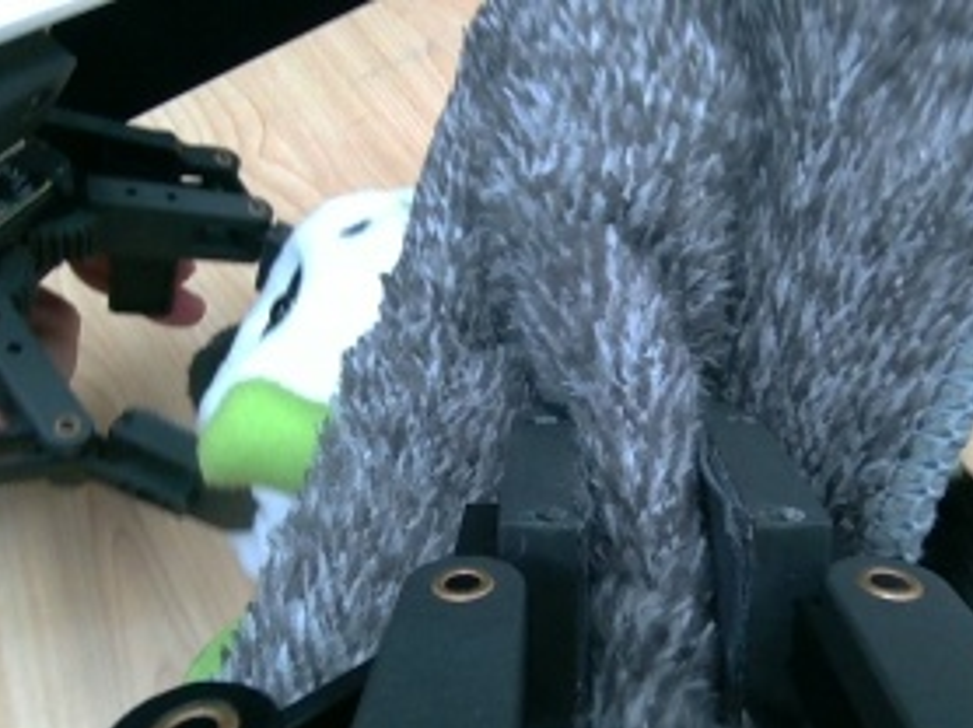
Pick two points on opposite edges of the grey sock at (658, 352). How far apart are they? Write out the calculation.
Physical size ≈ 8.8 cm
Edge pixels: (408, 238), (947, 483)
Size in the image = √((947 − 408)² + (483 − 238)²) = 592 px
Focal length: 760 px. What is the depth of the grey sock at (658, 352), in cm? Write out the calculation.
Distance from the camera = focal length × physical size ÷ size in the image = 760 × 8.8 ÷ 592 = 11.3 cm
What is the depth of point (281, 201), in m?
0.358
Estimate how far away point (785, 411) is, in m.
0.104
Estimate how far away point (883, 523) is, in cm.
9.2
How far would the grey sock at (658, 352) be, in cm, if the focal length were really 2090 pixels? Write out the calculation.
Distance from the camera = focal length × physical size ÷ size in the image = 2090 × 8.8 ÷ 592 = 31.1 cm
